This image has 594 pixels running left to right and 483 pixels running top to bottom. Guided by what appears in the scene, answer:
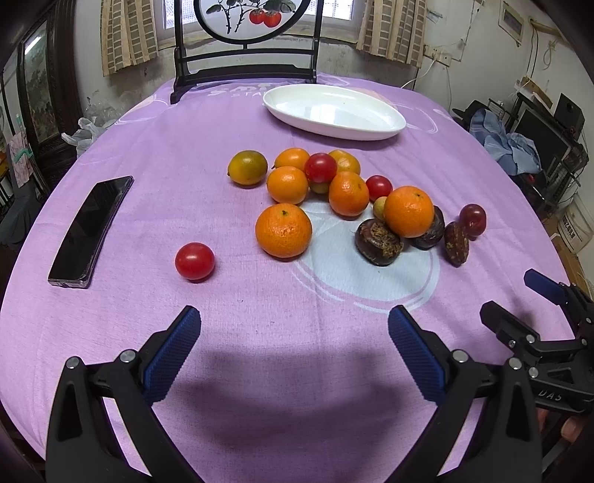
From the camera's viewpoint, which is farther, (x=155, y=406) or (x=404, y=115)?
(x=404, y=115)

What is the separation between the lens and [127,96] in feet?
2.706

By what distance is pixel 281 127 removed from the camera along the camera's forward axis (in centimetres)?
31.9

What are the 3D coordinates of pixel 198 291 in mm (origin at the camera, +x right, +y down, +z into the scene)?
(-72, 35, 161)

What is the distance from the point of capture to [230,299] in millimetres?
159

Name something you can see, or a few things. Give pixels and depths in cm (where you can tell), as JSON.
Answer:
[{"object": "persimmon painting", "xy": [245, 41]}, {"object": "empty white oval plate", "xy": [334, 112], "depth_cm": 37.5}, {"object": "black phone", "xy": [91, 232]}, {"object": "dark red plum", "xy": [472, 220], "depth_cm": 20.0}]

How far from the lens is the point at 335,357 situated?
0.452 ft

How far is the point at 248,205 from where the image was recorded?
217mm

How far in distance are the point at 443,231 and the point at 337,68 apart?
3.745 ft

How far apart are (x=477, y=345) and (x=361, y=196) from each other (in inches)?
6.99

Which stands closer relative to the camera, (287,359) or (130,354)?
(130,354)

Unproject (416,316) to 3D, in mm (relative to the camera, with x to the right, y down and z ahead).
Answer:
(97, 57, 156)

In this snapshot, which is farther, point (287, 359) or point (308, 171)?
point (308, 171)

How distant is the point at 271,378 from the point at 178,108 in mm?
500

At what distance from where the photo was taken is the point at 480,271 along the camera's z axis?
185 millimetres

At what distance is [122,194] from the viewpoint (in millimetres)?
211

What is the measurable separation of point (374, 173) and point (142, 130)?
39.8cm

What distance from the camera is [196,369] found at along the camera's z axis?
0.127m
